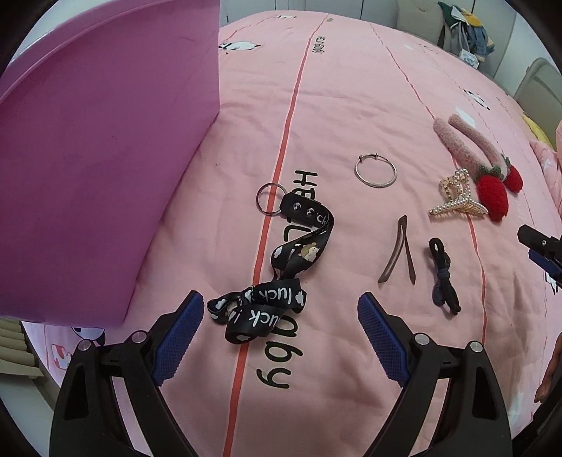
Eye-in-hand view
1. Work out how much farther point (405, 132) lies from the camera than point (159, 312) does.
approx. 10.0 cm
2. What distance separates point (272, 412) from the camera?
approx. 11.9 cm
3. Point (277, 163) — depth?
approx. 21.4 cm
4. Looking at this photo, what's the depth of point (155, 205)?
approx. 16.4 cm
